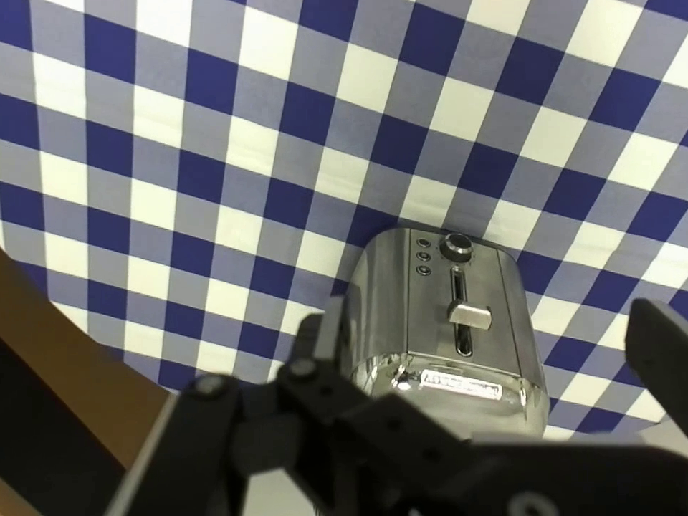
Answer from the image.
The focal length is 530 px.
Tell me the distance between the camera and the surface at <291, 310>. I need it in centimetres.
55.6
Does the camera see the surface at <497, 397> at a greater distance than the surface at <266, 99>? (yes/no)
no
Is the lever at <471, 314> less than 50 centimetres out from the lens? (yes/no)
yes
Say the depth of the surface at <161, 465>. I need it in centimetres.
8.8
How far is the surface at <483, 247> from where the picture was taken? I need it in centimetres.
46.2
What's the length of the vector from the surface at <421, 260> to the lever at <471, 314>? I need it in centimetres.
8.2
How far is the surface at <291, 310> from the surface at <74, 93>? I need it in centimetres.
27.4
